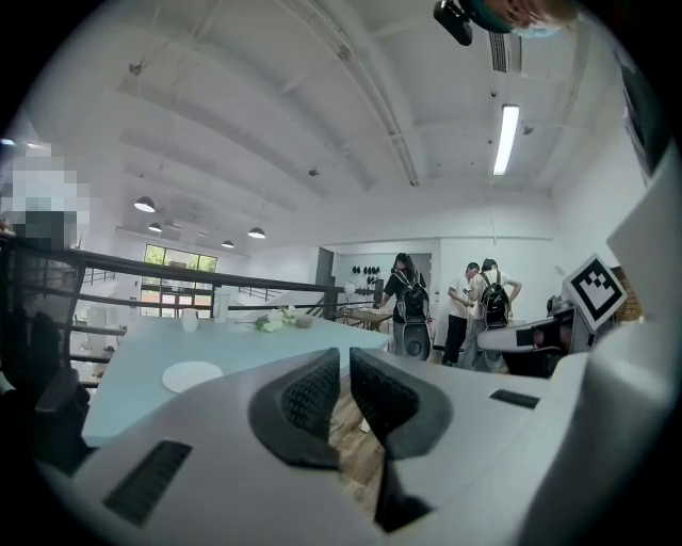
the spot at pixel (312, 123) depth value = 2.10 meters
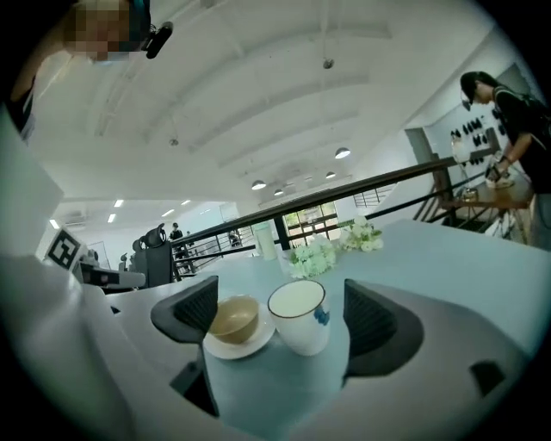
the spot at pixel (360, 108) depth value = 2.95 meters
